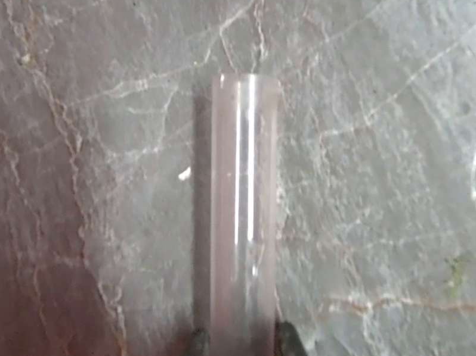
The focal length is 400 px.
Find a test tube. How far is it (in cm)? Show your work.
Position in the image: (229, 325)
Edge pixels: (210, 276), (274, 277)
Apparent size = sqrt((274 - 210)^2 + (277 - 276)^2) = 64 px
Real size: about 1.6 cm
Depth = focal length * real size / apparent size = 400 * 1.6 / 64 = 10.0 cm
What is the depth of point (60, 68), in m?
0.111
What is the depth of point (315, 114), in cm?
9.9
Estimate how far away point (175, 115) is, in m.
0.105
